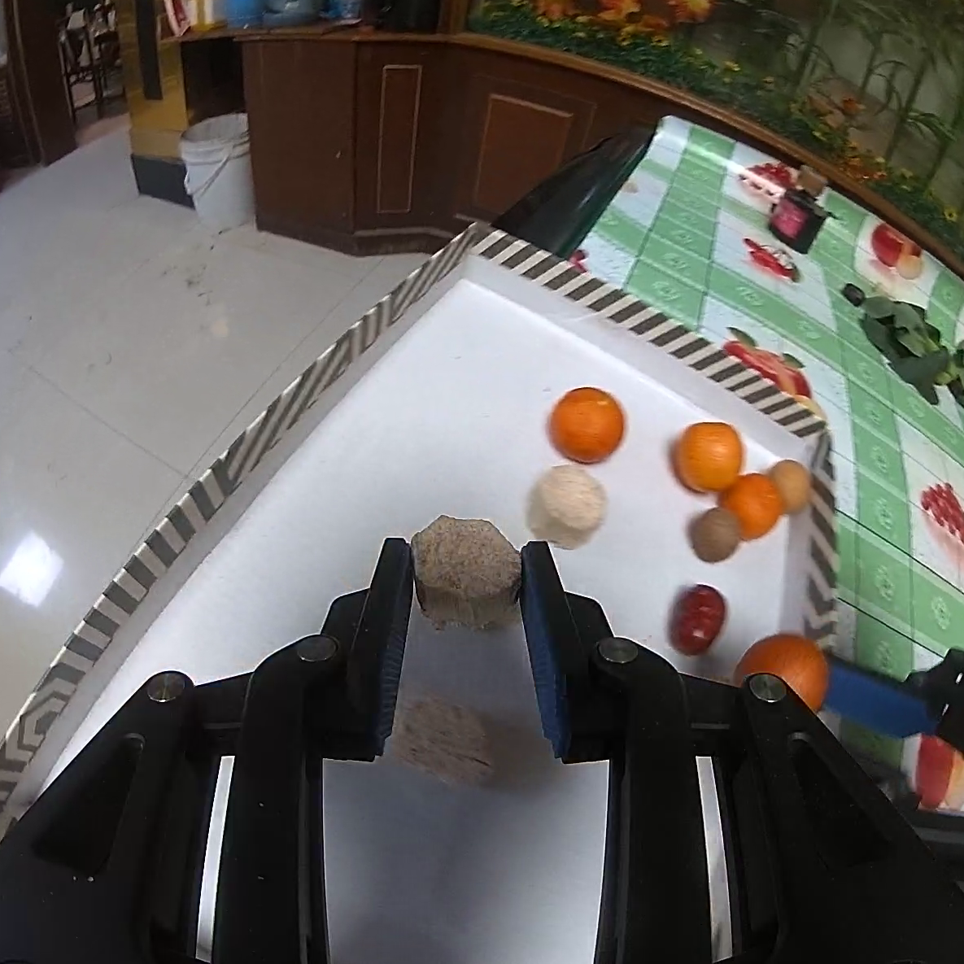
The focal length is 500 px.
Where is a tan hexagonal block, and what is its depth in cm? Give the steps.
Position in the image: (466, 580)
Edge pixels: (466, 519), (466, 627)
Size in the image = 627 − 519 = 108 px
Real size ≈ 2.6 cm
Distance from the camera = focal length × real size ÷ size in the image = 500 × 2.6 ÷ 108 = 12.0 cm
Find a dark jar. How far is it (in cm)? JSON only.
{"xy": [800, 216], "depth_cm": 40.6}
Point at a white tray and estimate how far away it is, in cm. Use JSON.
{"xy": [495, 363], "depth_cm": 24.0}
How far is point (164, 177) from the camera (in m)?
1.579
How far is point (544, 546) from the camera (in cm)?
11.8
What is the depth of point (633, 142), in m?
0.511
